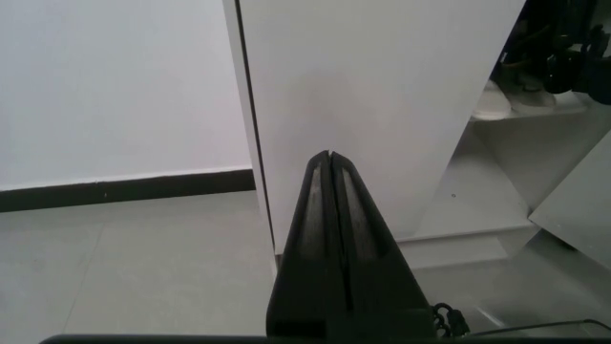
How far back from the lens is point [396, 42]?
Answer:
9.2 inches, roughly.
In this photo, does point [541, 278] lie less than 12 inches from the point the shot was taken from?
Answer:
no
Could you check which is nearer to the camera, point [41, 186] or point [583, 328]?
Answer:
Pretty sure it's point [583, 328].
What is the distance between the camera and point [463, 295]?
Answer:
The depth is 21.5 inches.
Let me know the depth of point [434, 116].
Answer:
Estimated at 11.4 inches.
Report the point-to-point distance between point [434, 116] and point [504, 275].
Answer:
My estimate is 17.4 inches.
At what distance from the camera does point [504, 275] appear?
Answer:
The camera is 22.4 inches from point [504, 275].
